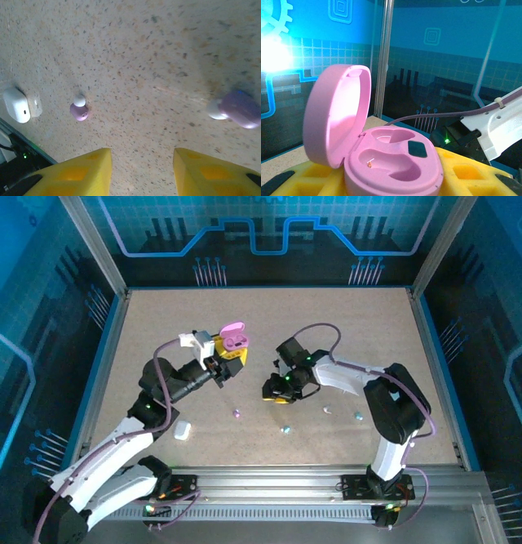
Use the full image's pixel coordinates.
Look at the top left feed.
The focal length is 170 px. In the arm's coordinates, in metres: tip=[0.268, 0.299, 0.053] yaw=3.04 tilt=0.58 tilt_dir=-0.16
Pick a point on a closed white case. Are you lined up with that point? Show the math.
Closed white case: at (16, 104)
Going straight down, the gripper lands at: (174, 119)
Offset right in the picture ≈ -0.251 m
Offset up in the picture ≈ -0.052 m (measured in the arm's xy plane; from this camera angle, the point appears above the landing spot)
Picture right, in the arm's axes = (cos(yaw), sin(yaw)) = (cos(3.04), sin(3.04)) = (-0.995, 0.101)
Picture up, in the arm's axes = (-sin(yaw), cos(yaw)) = (-0.101, -0.995)
Move = offset right × picture right + offset up × picture up = -0.251 × (-0.995, 0.101) + (-0.052) × (-0.101, -0.995) = (0.255, 0.026) m
Target = tip + move = (0.268, 0.299) + (0.255, 0.026) = (0.523, 0.325) m
Length of the move = √(0.255² + 0.026²) = 0.256 m
Lined up (within 0.02 m)? 0.256 ≥ 0.02, so no
